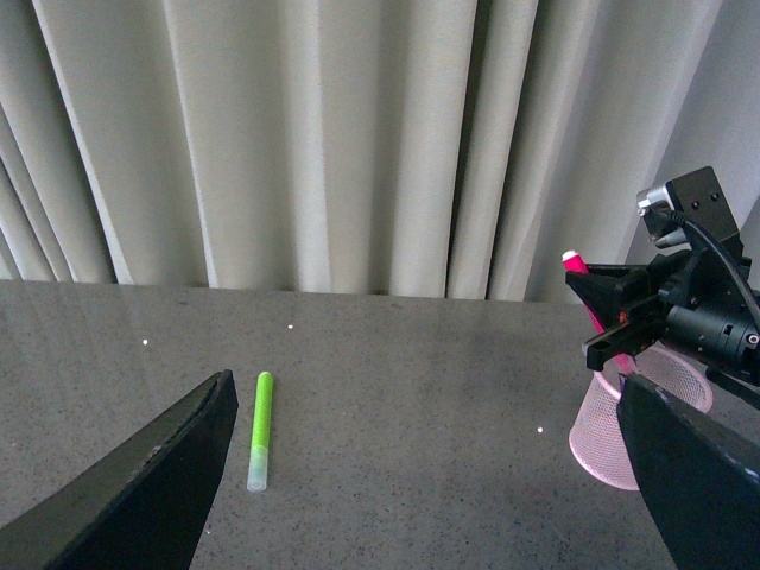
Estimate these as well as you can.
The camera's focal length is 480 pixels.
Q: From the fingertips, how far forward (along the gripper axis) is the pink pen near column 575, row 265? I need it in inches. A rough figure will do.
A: About 9 in.
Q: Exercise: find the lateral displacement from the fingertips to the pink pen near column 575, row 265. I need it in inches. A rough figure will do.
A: 5 in right.
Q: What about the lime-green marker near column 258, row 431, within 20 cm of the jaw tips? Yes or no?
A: No.
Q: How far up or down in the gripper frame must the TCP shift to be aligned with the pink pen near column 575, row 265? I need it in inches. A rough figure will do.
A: 3 in down.
